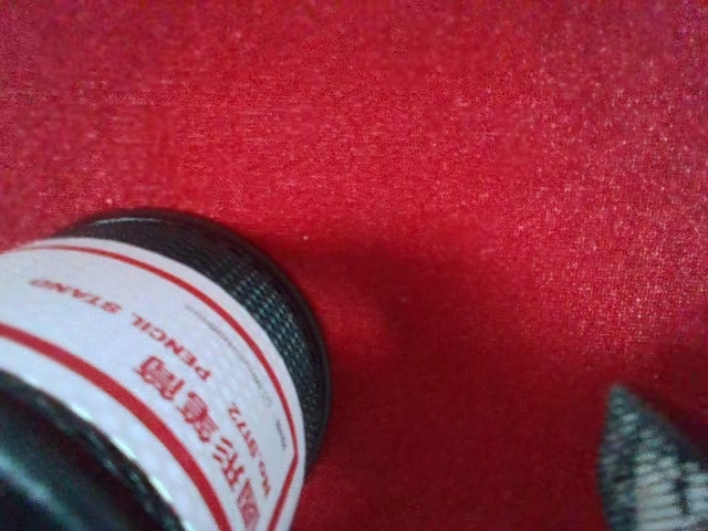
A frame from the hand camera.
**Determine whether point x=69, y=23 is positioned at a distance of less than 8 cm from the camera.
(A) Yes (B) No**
B

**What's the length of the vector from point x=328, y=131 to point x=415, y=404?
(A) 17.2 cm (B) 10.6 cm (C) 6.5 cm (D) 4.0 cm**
C

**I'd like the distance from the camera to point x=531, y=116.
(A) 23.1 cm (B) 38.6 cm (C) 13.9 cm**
C

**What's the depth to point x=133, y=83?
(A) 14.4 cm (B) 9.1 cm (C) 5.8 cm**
A

